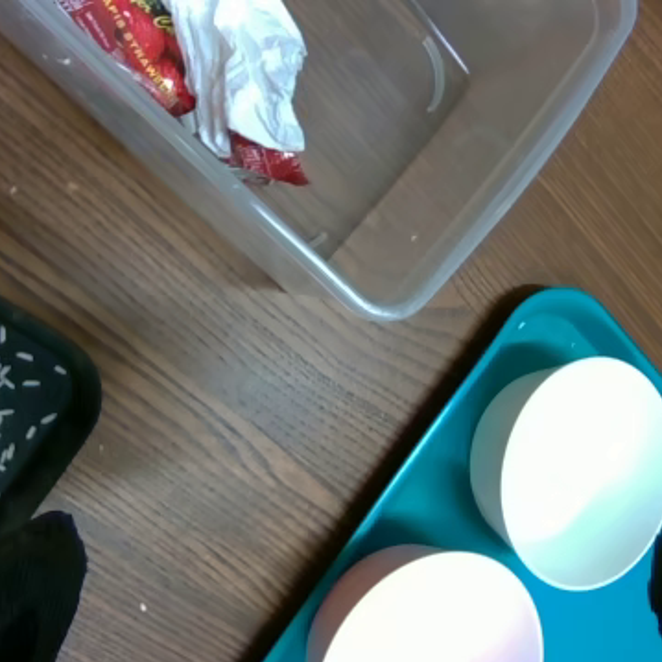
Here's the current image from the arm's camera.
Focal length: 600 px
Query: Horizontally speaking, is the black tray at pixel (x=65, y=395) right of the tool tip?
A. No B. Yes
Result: A
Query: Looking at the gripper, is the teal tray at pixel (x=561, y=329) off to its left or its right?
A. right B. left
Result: A
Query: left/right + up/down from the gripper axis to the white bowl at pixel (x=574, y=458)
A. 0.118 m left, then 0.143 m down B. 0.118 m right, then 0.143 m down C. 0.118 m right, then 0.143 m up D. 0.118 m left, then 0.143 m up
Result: B
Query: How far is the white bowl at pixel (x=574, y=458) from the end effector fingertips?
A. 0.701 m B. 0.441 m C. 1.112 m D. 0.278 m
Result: D
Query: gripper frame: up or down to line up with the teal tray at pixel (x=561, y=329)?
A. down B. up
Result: A
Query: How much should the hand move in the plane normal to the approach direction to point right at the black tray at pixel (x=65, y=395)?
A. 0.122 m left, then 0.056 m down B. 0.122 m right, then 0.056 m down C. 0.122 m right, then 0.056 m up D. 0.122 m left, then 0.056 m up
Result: A
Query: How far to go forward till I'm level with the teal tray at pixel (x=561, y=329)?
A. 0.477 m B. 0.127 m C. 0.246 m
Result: C
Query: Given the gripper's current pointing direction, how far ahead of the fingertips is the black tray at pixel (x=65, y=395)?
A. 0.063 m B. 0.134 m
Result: B
